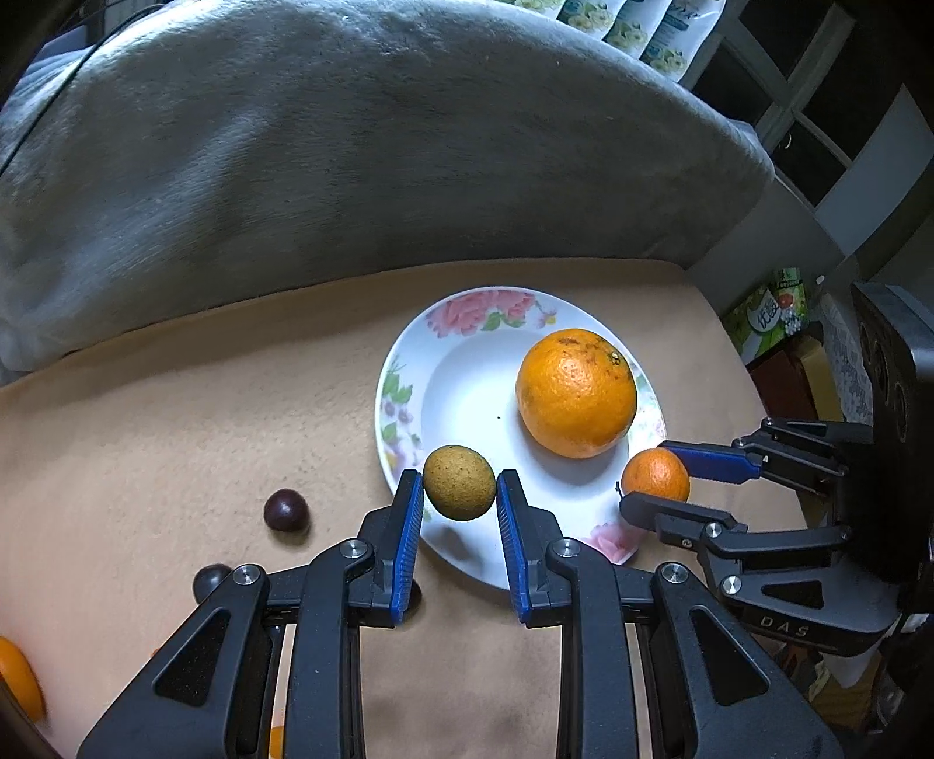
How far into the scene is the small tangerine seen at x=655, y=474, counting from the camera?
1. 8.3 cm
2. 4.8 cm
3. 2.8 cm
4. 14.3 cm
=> 4
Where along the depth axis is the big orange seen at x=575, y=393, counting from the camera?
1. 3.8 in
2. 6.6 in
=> 2
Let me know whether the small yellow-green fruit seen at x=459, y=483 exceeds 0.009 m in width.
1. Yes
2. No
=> 1
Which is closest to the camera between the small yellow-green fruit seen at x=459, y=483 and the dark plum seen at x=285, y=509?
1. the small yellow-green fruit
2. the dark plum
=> 1
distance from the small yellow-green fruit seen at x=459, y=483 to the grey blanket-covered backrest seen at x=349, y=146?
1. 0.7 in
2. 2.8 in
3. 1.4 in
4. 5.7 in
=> 4
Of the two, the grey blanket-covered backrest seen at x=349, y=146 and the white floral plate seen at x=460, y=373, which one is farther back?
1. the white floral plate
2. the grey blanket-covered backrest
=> 1
